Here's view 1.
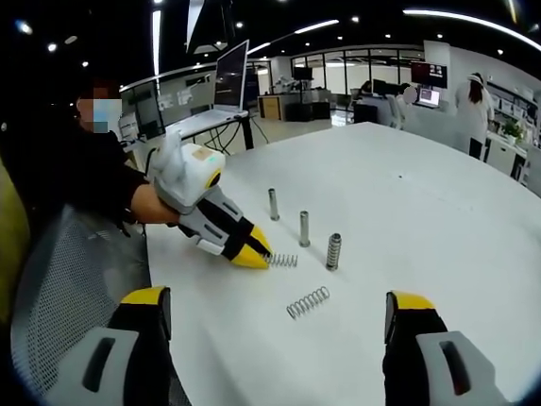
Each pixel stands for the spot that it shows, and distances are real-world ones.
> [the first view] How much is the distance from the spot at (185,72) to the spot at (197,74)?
0.4 m
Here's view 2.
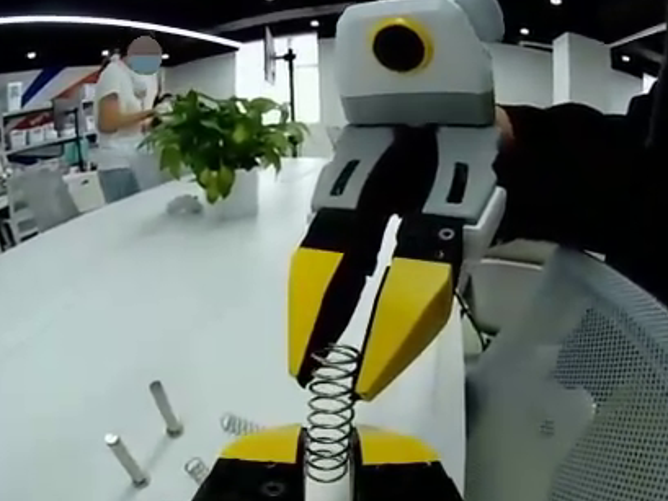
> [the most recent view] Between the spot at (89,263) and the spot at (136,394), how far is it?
0.5 m
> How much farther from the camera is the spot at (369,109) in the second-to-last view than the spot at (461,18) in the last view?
3.6 m
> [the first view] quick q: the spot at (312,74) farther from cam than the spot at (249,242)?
yes
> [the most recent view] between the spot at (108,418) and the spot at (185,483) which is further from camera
the spot at (108,418)
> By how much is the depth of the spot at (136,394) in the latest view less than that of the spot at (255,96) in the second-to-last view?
5.2 m
